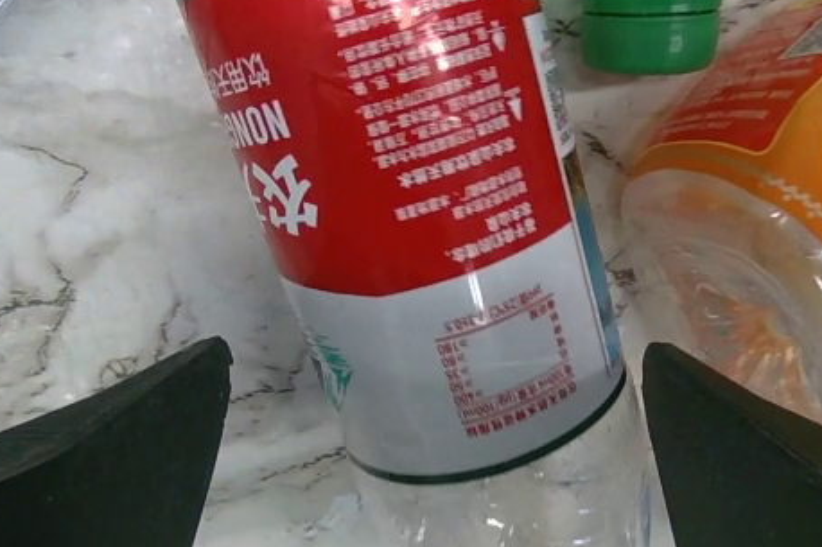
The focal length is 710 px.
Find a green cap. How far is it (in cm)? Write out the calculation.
Pixel: (654, 27)
Endpoints: (583, 31), (718, 26)
Size in the image = sqrt((718 - 583)^2 + (31 - 26)^2) = 135 px
Actual size ≈ 2.9 cm
Depth = focal length * actual size / size in the image = 710 * 2.9 / 135 = 15.3 cm
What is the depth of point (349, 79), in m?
0.10
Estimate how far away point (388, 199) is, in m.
0.11
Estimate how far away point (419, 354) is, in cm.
11.5
